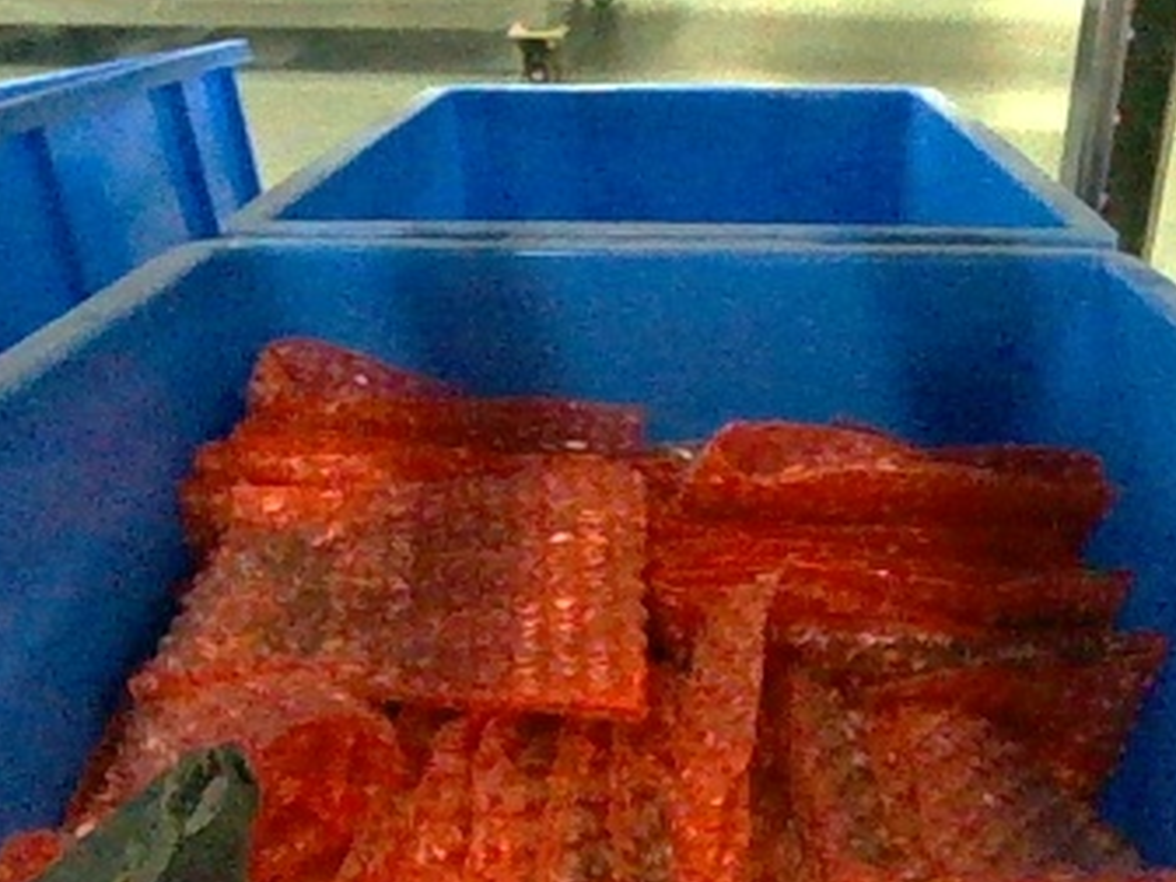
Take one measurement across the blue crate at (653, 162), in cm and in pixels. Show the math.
Actual span ≈ 35.4 cm
Edge pixels: (331, 157), (1038, 168)
Span in pixels = sqrt((1038 - 331)^2 + (168 - 157)^2) = 707 px
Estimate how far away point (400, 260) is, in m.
0.522
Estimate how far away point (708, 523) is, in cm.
44.7
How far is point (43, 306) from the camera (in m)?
0.681
